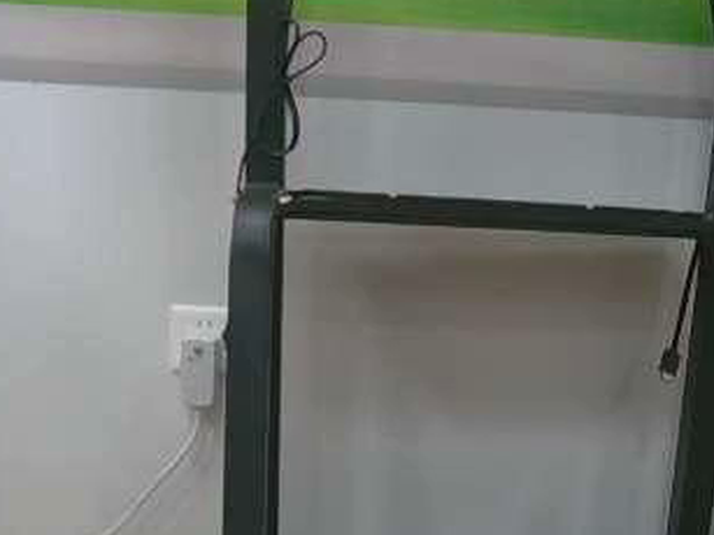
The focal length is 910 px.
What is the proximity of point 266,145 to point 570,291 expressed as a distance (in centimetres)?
42.1

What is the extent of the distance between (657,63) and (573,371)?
38.8 centimetres

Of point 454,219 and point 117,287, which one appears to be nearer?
point 454,219

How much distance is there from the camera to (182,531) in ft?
3.921

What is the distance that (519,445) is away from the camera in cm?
116.0

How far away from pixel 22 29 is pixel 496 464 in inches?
30.42

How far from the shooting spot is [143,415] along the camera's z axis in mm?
1177

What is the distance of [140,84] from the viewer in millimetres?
1128

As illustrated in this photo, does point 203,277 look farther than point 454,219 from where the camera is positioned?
Yes

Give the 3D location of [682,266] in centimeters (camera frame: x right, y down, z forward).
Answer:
(41.1, -0.2, 112.5)

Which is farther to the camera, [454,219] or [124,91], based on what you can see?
[124,91]

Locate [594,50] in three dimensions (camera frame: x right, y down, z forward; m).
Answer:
(0.284, -0.258, 1.101)

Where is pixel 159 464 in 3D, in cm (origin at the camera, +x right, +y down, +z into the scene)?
(-25.5, 25.6, 118.5)

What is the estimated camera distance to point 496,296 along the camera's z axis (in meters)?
1.138

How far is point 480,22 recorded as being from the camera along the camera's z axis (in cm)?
110.3

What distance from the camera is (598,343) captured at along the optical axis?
3.740ft

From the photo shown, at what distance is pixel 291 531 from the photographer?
1.183 m

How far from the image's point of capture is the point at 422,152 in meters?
1.126

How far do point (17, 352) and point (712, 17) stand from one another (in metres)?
0.925

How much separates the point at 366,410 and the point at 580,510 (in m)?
0.317

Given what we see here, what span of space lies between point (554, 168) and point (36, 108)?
0.619 meters
